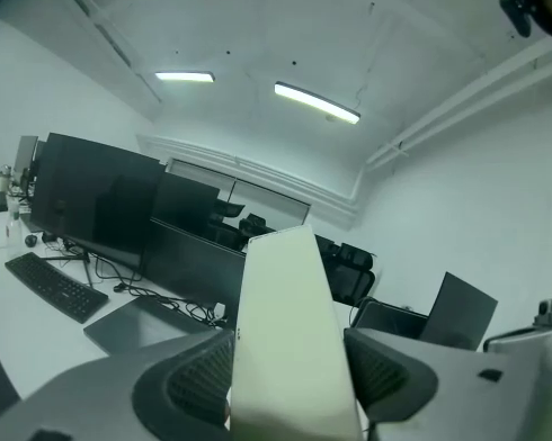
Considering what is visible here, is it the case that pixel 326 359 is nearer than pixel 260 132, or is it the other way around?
pixel 326 359

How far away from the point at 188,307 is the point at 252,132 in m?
3.935

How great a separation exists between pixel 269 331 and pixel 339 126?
3.789m

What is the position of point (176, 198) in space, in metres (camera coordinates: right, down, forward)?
(-0.496, -0.119, 0.794)

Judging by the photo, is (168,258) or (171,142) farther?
(171,142)

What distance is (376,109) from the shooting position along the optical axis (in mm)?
2254

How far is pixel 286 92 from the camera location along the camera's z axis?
6.901 feet

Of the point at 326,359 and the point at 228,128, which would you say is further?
the point at 228,128

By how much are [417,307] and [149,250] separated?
212.2cm

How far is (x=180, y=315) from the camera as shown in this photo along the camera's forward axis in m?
0.462

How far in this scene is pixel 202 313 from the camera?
54.1 cm

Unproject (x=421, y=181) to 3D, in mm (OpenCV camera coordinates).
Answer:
(1958, -598, 1857)

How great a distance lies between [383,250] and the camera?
7.201 feet

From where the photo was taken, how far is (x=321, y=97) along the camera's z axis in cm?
199.2

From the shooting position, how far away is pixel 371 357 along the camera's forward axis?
5.2 cm

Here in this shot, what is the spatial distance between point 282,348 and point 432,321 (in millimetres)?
725

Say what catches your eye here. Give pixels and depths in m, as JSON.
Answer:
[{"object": "case", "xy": [291, 350], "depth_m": 0.067}]

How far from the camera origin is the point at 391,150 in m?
2.386
